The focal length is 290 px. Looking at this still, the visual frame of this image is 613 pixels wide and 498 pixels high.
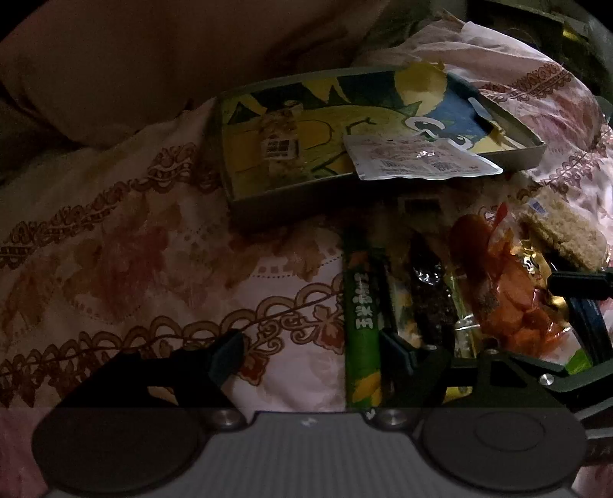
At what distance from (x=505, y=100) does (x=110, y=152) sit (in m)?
0.569

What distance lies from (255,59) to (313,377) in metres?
0.592

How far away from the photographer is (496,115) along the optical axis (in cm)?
28.4

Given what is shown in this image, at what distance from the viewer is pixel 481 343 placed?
13.4 centimetres

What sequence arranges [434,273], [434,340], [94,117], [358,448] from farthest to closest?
[94,117]
[434,273]
[434,340]
[358,448]

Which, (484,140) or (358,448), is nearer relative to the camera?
(358,448)

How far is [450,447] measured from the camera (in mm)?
43

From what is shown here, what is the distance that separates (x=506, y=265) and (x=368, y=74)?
0.361 meters

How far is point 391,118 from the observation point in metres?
0.309

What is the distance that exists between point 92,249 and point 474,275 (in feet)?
0.954

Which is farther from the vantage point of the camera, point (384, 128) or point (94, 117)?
point (94, 117)

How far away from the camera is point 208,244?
202mm

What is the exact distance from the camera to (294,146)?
8.68 inches

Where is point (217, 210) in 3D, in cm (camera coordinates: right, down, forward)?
(-7.6, -4.5, 22.0)

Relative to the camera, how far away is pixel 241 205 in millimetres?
192

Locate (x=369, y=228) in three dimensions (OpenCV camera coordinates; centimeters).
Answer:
(4.4, -2.7, 20.6)

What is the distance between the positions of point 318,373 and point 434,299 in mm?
77

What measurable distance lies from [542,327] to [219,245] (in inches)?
9.03

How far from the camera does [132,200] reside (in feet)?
0.686

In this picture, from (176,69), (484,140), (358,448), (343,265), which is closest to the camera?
(358,448)

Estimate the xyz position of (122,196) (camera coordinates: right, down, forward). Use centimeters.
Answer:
(-17.8, -6.6, 22.2)

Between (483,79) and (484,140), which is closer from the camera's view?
(484,140)

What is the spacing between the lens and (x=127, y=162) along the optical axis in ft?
0.869
